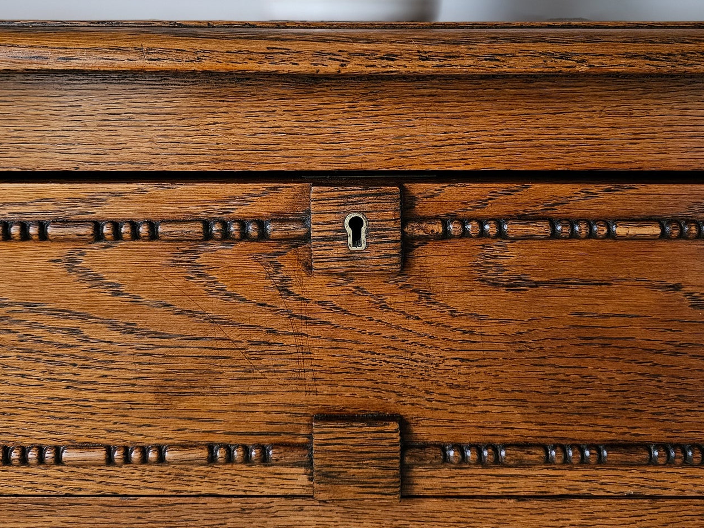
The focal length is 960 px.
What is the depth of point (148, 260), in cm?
51.3
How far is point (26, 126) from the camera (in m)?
0.512
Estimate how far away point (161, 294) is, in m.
0.513
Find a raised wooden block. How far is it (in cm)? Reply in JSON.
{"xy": [355, 228], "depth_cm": 51.1}
